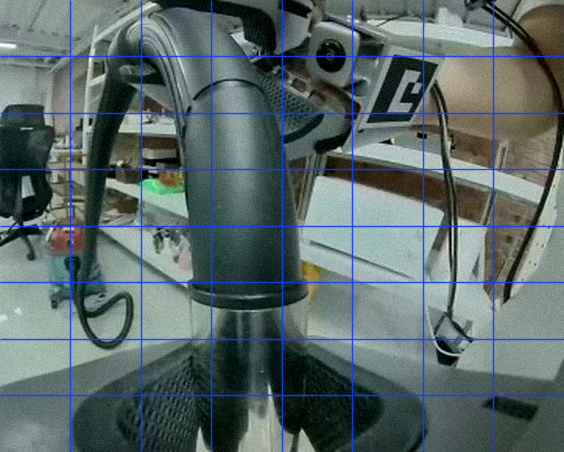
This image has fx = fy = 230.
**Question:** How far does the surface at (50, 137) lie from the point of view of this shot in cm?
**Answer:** 118.3

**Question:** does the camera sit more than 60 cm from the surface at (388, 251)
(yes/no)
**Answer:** Yes

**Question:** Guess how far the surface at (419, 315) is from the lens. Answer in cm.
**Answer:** 132.8

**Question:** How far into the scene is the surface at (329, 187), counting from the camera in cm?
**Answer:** 84.8

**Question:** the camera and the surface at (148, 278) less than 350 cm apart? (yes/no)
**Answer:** Yes

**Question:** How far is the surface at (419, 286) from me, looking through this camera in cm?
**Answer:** 76.8

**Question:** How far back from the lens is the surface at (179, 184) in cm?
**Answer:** 146.5

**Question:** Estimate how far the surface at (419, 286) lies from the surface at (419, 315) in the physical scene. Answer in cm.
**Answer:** 75.1

